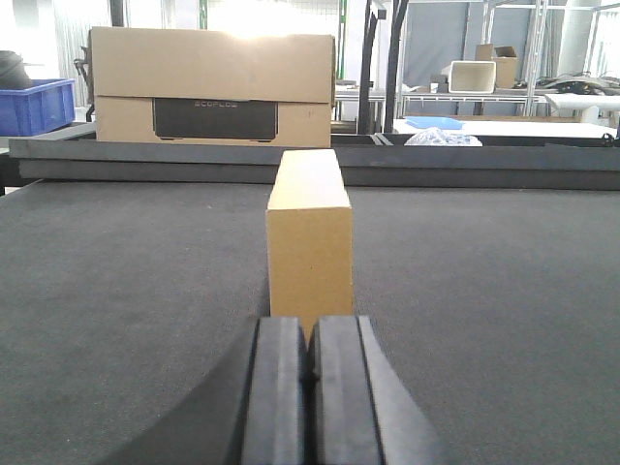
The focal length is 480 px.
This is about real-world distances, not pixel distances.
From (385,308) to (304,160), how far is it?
171mm

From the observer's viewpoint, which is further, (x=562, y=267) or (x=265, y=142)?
(x=265, y=142)

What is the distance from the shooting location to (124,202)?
83.4cm

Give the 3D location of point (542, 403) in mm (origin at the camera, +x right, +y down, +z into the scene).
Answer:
(177, 141, 352)

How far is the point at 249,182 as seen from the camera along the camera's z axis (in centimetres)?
97.5

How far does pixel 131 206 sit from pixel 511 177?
2.428 ft

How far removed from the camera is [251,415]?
0.08 m

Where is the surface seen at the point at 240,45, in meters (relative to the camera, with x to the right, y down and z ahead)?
(-0.116, -0.324, 0.932)

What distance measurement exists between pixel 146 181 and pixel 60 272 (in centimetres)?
44.6

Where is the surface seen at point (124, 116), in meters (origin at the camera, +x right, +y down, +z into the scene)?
(-0.359, -0.193, 0.977)

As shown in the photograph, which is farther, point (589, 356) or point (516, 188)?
point (516, 188)

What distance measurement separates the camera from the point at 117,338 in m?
0.42

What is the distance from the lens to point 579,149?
99.5cm

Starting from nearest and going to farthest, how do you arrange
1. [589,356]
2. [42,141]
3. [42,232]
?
[589,356]
[42,232]
[42,141]

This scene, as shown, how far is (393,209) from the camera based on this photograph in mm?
822

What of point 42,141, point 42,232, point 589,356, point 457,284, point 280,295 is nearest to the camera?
point 280,295

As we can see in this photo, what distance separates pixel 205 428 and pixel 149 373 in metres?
0.33

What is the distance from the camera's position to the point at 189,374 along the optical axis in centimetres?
37.6

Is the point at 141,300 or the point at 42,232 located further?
the point at 42,232

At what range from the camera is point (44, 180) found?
0.99m

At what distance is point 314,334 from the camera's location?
10.7 cm

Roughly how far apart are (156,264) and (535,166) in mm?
776

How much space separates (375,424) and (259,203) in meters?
0.76
